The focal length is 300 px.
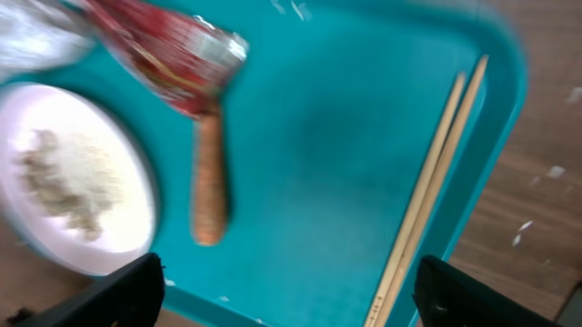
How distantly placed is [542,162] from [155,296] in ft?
0.710

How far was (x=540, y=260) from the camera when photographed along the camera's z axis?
0.193 m

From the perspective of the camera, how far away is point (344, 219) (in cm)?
22.1

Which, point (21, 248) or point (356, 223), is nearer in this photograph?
point (356, 223)

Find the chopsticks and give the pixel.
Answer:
[427, 194]

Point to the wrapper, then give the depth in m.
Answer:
(168, 49), 0.203 m

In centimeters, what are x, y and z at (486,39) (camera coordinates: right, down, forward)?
(10.7, -6.6, 15.7)

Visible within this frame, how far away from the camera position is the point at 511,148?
7.03 inches

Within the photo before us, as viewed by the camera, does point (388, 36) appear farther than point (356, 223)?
No

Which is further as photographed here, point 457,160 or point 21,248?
point 21,248

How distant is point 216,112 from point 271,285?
0.157 metres

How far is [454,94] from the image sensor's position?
17.4 cm

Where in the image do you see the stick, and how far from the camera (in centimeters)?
(207, 185), 21.8 centimeters

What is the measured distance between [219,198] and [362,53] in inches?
5.63

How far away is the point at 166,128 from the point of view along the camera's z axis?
0.781 ft

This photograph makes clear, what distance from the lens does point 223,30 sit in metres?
0.202

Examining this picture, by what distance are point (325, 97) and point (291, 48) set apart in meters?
0.039

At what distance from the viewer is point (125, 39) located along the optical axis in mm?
196

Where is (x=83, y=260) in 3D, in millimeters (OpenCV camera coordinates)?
(-213, 102, 304)

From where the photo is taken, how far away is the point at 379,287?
23.0 cm

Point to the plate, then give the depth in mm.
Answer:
(127, 220), 275 mm
